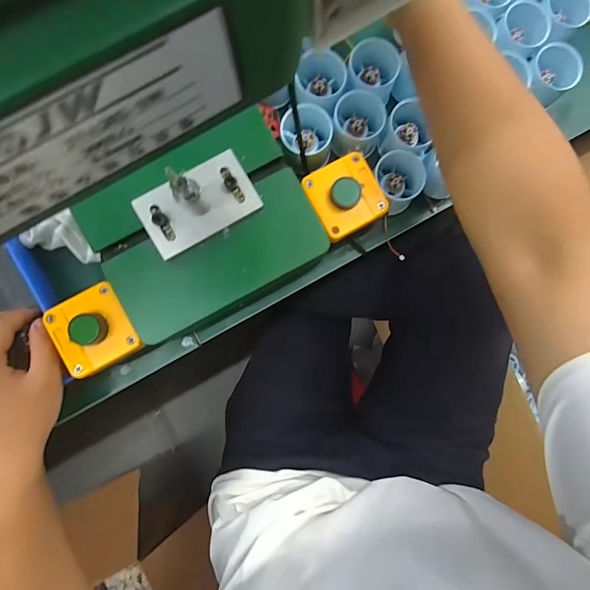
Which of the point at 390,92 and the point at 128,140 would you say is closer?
the point at 128,140

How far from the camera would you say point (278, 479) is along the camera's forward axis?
1.623 ft

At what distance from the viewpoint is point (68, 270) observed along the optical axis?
1.367 ft

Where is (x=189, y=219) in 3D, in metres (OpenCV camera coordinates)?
(-0.092, -0.067, 0.347)

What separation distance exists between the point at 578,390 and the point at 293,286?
277mm

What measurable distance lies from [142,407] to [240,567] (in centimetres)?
81.5

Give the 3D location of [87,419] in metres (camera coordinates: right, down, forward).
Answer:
(-0.554, 0.335, 1.083)

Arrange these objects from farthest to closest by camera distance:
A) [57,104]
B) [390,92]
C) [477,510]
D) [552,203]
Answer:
1. [390,92]
2. [477,510]
3. [552,203]
4. [57,104]

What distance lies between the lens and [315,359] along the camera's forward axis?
563 mm

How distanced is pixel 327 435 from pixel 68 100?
1.750ft

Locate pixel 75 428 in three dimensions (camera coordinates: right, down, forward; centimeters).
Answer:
(-57.7, 35.4, 106.9)

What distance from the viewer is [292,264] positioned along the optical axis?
1.160 ft

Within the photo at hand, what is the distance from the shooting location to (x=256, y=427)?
606mm

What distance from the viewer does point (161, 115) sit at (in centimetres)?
9.4

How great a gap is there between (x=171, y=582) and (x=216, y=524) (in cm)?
32.9

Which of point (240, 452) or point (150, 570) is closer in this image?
point (240, 452)

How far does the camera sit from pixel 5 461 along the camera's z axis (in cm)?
33.5

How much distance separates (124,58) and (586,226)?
273 mm

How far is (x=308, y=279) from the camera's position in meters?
0.42

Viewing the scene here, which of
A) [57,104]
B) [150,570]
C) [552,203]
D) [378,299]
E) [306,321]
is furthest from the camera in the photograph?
[150,570]

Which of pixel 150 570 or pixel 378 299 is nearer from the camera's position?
pixel 378 299

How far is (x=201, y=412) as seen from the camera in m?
1.19

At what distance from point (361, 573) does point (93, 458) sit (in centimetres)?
100.1
